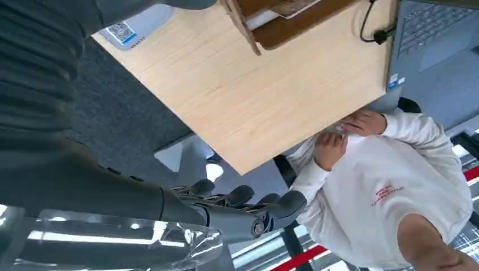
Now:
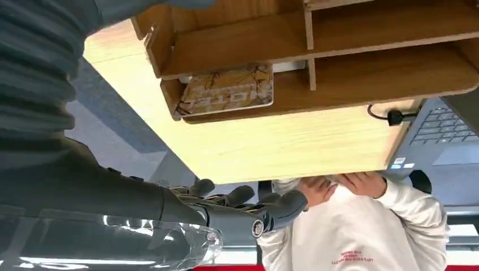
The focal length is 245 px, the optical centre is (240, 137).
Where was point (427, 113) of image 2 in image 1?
[402, 23]
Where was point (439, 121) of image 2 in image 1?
[413, 26]
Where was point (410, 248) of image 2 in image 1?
[428, 163]
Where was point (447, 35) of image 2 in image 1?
out of view
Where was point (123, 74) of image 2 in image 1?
[164, 76]
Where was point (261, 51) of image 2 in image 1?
out of view
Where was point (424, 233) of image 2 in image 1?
[431, 146]
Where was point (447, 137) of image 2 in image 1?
[422, 40]
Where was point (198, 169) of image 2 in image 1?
[233, 158]
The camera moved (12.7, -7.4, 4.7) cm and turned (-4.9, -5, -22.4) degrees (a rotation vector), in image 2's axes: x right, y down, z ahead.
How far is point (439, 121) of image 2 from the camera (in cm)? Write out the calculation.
Same point in image 1: (413, 26)
Lens distortion: small
Corrected for the turn = (413, 26) rotated by (4.9, 5, 22.4) degrees = (491, 79)
Shift in x = 491 - 439 = 52 px
Pixels from centre = 491 - 240 = 251 px
Depth = (focal length * move right - pixels from centre * move ahead) / shift = (245 * 12.7 - 251 * 4.7) / 52 = (3111.5 - 1179.7) / 52 = 1931.8 / 52 = 37.1 cm
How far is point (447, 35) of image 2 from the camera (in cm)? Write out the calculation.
Same point in image 1: out of view, so can't triangulate
Depth by eye ≈ 13.6 cm
